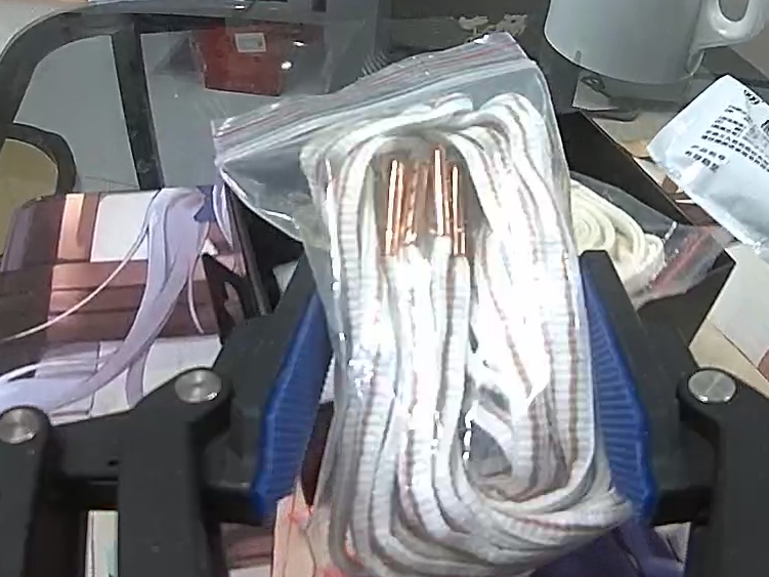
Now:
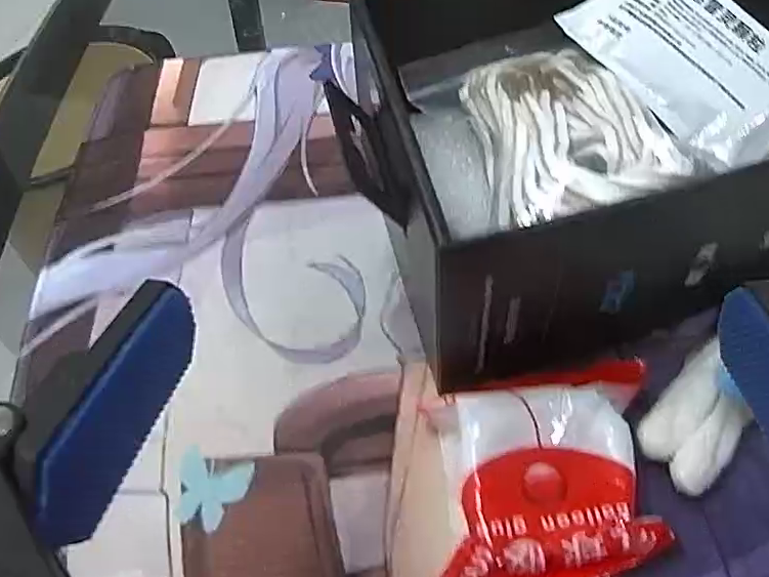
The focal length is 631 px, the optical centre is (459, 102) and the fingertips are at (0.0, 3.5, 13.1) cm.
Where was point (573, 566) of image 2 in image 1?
out of view
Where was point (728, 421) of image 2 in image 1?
[542, 526]
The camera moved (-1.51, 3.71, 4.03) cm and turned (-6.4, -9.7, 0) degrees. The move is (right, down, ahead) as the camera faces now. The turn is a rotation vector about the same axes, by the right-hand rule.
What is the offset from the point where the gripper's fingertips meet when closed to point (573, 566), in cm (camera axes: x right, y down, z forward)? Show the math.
Same point in image 1: out of view, so can't triangulate
Depth by eye ~ 11.5 cm
Right of the camera ~ 2.7 cm
Down from the camera ~ 10.7 cm
Offset = (right, down, depth) - fingertips = (2.7, 10.7, 11.5) - (0.0, 3.5, 13.1) = (2.7, 7.2, -1.6) cm
Between the fingers? no
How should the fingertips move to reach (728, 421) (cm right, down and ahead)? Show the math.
Same point in image 1: (542, 526)
Lens distortion: too large to triangulate
Depth by eye ~ 15.0 cm
Right of the camera ~ 7.6 cm
Down from the camera ~ 9.0 cm
Offset = (right, down, depth) - fingertips = (7.6, 9.0, 15.0) - (0.0, 3.5, 13.1) = (7.6, 5.5, 1.9) cm
Between the fingers? no
